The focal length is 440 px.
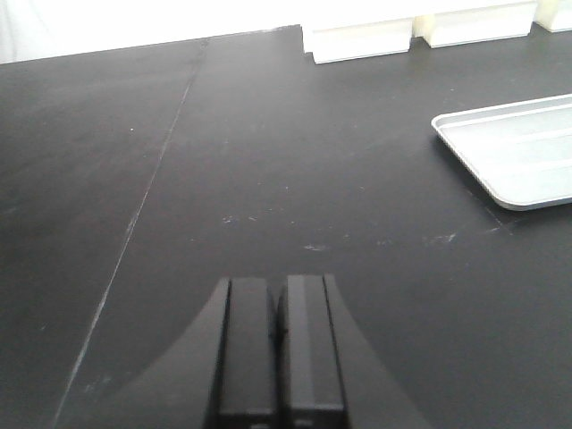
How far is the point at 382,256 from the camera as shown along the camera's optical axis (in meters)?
0.30

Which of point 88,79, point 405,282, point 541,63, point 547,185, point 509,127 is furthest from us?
point 88,79

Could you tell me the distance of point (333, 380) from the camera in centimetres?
8.1

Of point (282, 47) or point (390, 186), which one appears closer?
point (390, 186)

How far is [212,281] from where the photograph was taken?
0.30m

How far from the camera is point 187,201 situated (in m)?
0.38

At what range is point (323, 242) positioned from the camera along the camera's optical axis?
0.32 metres

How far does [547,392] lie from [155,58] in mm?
686

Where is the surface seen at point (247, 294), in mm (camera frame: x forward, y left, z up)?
(109, 7, -24)

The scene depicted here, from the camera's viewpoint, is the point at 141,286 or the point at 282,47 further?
the point at 282,47

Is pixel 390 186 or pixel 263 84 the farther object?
pixel 263 84

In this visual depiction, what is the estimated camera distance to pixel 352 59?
0.60m

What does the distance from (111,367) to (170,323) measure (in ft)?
0.13

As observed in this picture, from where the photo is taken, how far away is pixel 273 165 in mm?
412

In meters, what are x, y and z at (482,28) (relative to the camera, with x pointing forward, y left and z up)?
(0.580, -0.267, 0.219)

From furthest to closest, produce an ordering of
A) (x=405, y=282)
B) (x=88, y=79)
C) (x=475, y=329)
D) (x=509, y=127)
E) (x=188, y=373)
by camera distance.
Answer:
(x=88, y=79), (x=509, y=127), (x=405, y=282), (x=475, y=329), (x=188, y=373)

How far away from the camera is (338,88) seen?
0.54m

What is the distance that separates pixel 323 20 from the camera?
1.839ft

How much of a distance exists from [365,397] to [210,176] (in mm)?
350

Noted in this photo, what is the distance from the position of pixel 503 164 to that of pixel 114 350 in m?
0.32

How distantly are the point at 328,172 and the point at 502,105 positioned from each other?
20.1 centimetres

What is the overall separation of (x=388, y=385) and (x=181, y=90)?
57.3 centimetres

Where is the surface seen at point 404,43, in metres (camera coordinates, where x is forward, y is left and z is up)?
(0.593, -0.170, 0.204)
